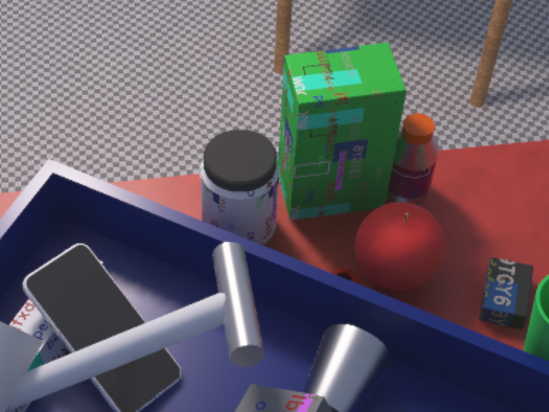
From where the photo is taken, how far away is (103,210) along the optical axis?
41.50 inches

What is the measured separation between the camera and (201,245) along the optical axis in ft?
3.351

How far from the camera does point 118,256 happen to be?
1.074m

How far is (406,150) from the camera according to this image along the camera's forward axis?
3.530 feet

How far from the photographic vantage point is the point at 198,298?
1.047 meters

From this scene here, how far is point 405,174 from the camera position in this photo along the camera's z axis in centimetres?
109.3

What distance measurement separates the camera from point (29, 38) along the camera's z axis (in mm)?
2202

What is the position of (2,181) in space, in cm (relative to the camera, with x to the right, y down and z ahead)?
(-49.9, -4.5, 196.0)

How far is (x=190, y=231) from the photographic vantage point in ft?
3.322

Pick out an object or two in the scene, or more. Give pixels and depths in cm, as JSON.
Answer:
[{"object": "phone", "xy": [95, 317], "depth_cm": 97.0}, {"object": "box", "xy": [338, 129], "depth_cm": 102.2}, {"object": "cup", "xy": [347, 370], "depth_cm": 93.4}, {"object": "jar", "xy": [241, 184], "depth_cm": 100.4}]
